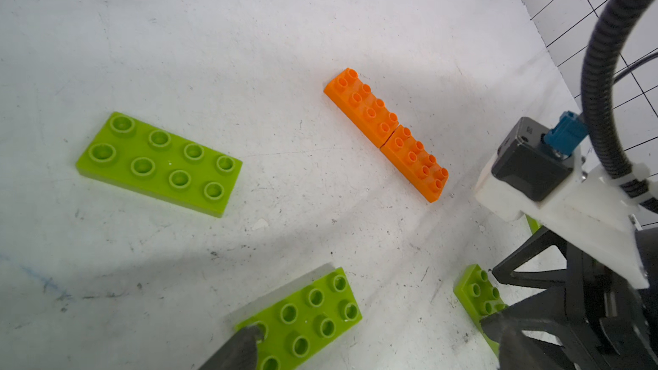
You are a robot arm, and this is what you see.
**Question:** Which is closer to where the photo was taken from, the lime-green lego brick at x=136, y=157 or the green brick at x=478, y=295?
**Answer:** lime-green lego brick

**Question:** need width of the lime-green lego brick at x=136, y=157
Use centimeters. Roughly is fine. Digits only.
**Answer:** 3

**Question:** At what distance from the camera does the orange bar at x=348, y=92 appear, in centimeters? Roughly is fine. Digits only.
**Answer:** 23

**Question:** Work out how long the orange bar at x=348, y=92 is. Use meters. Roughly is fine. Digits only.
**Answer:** 0.06

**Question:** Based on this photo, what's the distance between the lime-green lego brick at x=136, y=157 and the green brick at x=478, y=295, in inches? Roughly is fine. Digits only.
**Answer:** 9

